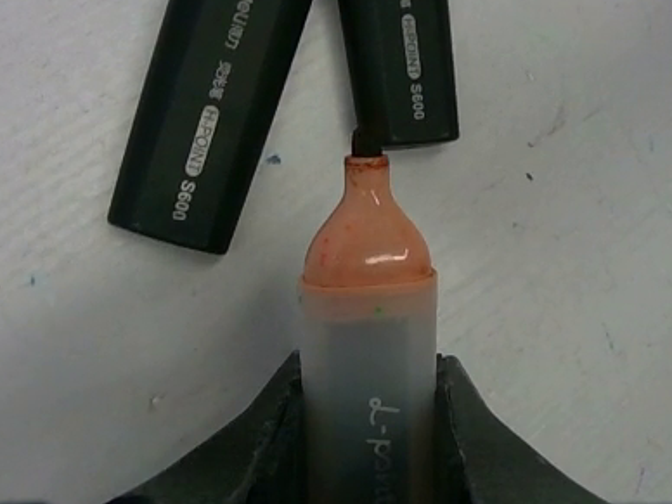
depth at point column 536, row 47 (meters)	0.172
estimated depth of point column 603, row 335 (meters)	0.176
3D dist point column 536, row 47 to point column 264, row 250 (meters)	0.089
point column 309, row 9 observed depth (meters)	0.148
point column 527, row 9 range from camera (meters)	0.172
